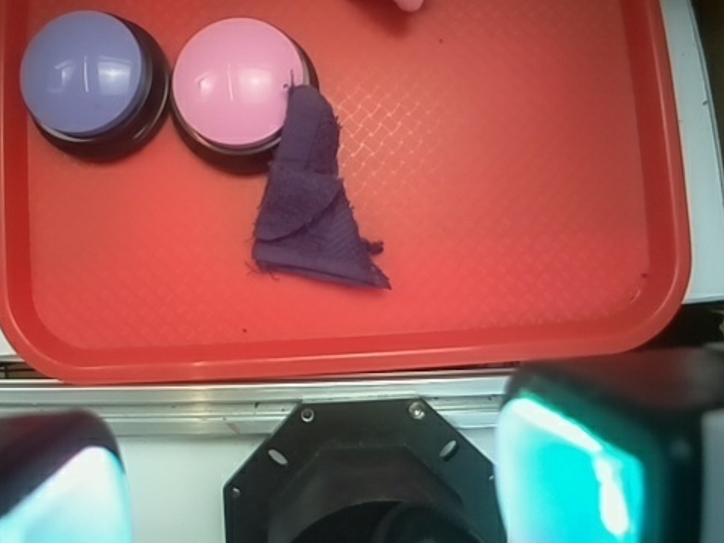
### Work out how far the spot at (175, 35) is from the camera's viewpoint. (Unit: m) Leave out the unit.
0.29

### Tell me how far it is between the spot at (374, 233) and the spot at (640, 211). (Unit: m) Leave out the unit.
0.17

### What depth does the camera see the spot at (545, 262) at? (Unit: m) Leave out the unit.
0.31

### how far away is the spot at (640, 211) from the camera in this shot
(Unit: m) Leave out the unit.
0.31

